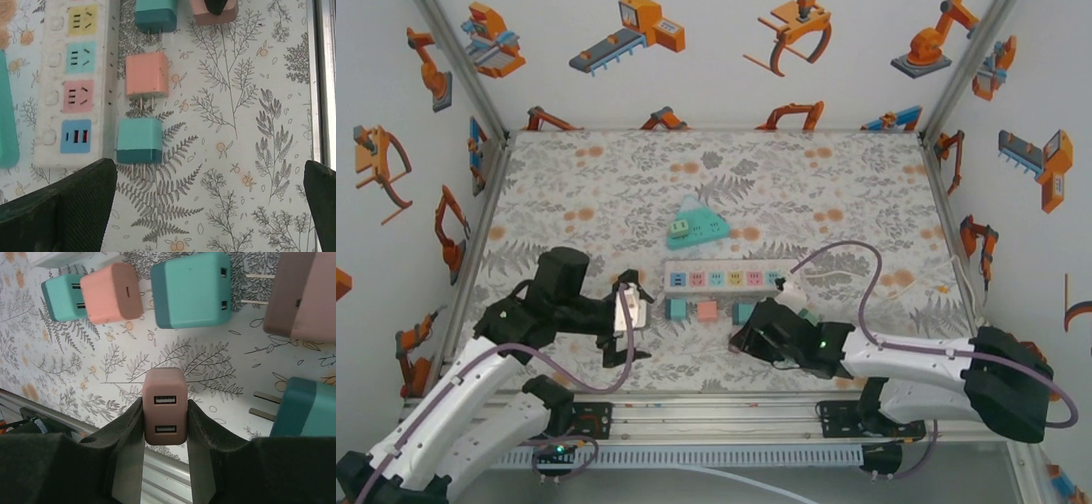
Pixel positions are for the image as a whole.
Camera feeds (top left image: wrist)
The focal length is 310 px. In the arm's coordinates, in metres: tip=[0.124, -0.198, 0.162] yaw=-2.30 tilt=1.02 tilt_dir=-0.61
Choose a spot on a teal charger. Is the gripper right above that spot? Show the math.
Teal charger: at (155, 7)
Going straight down, the gripper lands at: (241, 167)
Error right in the picture ≈ -0.083 m
Error up in the picture ≈ 0.165 m
Picture right, in the arm's axes = (cos(yaw), sin(yaw)) = (cos(-2.30), sin(-2.30)) = (-0.666, -0.746)
Picture up, in the arm's axes = (-sin(yaw), cos(yaw)) = (0.746, -0.666)
Move = error right * picture right + error up * picture up = -0.083 * (-0.666, -0.746) + 0.165 * (0.746, -0.666) = (0.178, -0.048) m
New position = tip + move = (0.124, -0.198) + (0.178, -0.048) = (0.302, -0.246) m
Length of the move = sqrt(0.178^2 + (-0.048)^2) = 0.184 m
Lined up (within 0.02 m)? 0.184 >= 0.02, so no
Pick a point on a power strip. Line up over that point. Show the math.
Power strip: at (80, 57)
Going straight down, the gripper lands at: (241, 167)
Error right in the picture ≈ -0.163 m
Error up in the picture ≈ 0.115 m
Picture right, in the arm's axes = (cos(yaw), sin(yaw)) = (cos(-2.30), sin(-2.30)) = (-0.666, -0.746)
Picture up, in the arm's axes = (-sin(yaw), cos(yaw)) = (0.746, -0.666)
Move = error right * picture right + error up * picture up = -0.163 * (-0.666, -0.746) + 0.115 * (0.746, -0.666) = (0.194, 0.045) m
New position = tip + move = (0.124, -0.198) + (0.194, 0.045) = (0.318, -0.153) m
Length of the move = sqrt(0.194^2 + 0.045^2) = 0.199 m
Lined up already (within 0.02 m)? 0.199 >= 0.02, so no
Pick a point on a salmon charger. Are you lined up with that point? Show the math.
Salmon charger: at (146, 73)
Going straight down, the gripper lands at: (241, 167)
Error right in the picture ≈ -0.090 m
Error up in the picture ≈ 0.094 m
Picture right, in the arm's axes = (cos(yaw), sin(yaw)) = (cos(-2.30), sin(-2.30)) = (-0.666, -0.746)
Picture up, in the arm's axes = (-sin(yaw), cos(yaw)) = (0.746, -0.666)
Move = error right * picture right + error up * picture up = -0.090 * (-0.666, -0.746) + 0.094 * (0.746, -0.666) = (0.130, 0.005) m
New position = tip + move = (0.124, -0.198) + (0.130, 0.005) = (0.254, -0.193) m
Length of the move = sqrt(0.130^2 + 0.005^2) = 0.130 m
Lined up (within 0.02 m)? 0.130 >= 0.02, so no
